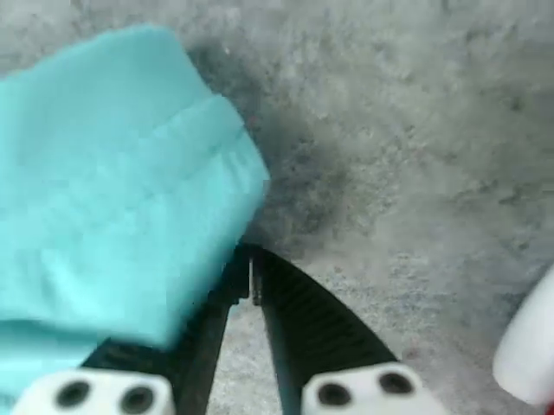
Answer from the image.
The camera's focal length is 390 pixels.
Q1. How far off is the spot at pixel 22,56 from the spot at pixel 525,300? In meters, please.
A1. roughly 0.156 meters

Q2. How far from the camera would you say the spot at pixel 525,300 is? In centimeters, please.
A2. Maybe 12.5 centimeters.

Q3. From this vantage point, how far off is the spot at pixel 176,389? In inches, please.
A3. Estimated at 3.0 inches.

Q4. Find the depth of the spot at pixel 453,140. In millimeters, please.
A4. About 97 millimeters from the camera.

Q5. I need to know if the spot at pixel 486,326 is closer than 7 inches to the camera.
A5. Yep

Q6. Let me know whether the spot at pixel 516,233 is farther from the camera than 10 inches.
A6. Nope

